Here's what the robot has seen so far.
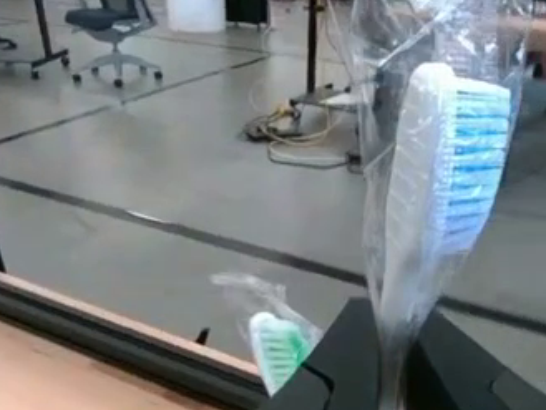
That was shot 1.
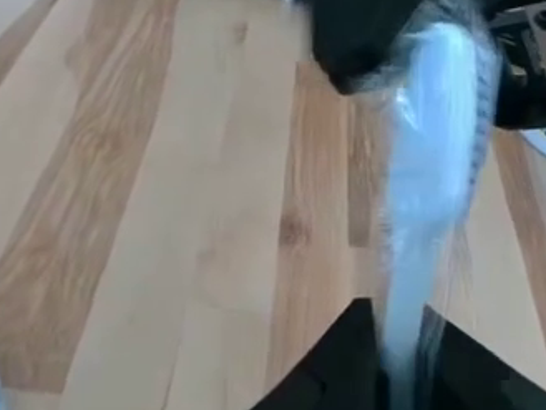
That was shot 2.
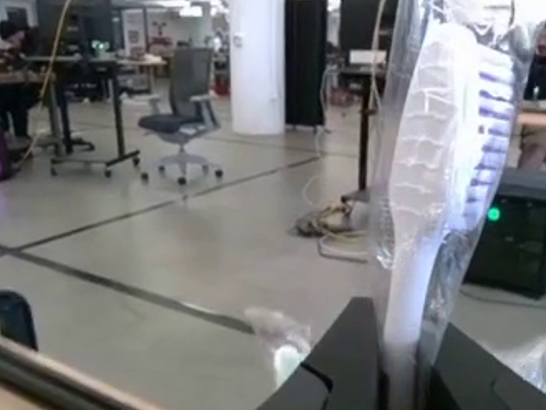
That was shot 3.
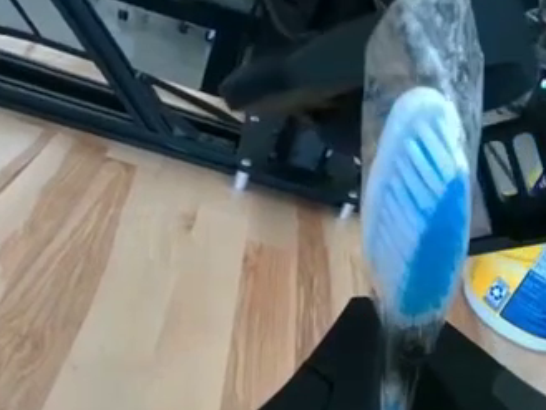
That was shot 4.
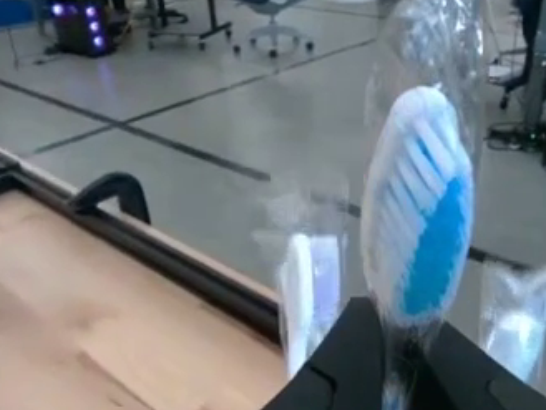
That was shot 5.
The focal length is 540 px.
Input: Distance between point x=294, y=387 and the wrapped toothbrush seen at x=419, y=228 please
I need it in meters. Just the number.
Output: 0.03
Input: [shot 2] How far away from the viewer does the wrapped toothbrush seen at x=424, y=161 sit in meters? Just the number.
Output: 0.08
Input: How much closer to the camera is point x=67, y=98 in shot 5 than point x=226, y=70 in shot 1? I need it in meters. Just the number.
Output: 1.02
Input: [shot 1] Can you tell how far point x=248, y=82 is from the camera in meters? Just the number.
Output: 4.57
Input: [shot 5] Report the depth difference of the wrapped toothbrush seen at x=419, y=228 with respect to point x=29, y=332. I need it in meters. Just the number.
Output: -0.37
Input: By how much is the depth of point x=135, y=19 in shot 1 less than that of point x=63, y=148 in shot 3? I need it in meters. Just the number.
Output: 0.82
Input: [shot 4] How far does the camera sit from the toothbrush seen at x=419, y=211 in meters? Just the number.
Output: 0.08
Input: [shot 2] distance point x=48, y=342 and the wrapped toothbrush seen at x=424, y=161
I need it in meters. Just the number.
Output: 0.22
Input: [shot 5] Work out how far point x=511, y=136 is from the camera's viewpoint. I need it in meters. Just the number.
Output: 2.78
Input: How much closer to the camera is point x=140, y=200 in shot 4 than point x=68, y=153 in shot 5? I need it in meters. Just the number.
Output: 2.60
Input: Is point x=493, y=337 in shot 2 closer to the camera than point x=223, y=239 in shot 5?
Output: yep
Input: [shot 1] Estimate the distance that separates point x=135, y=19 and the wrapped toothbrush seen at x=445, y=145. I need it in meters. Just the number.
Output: 4.70
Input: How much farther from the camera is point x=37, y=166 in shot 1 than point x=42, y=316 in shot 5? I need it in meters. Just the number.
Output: 2.53
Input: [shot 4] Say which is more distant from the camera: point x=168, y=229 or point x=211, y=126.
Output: point x=211, y=126
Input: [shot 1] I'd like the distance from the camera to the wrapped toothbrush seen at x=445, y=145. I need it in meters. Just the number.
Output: 0.08
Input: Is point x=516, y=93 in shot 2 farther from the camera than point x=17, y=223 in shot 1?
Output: nope
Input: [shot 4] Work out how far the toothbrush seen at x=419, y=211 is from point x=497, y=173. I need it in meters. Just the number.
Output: 0.10
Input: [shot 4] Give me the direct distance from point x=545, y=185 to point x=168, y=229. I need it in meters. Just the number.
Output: 0.32
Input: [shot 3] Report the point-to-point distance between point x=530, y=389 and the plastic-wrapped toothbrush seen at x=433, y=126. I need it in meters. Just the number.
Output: 0.04
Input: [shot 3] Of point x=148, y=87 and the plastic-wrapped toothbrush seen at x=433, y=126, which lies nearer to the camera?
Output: plastic-wrapped toothbrush seen at x=433, y=126
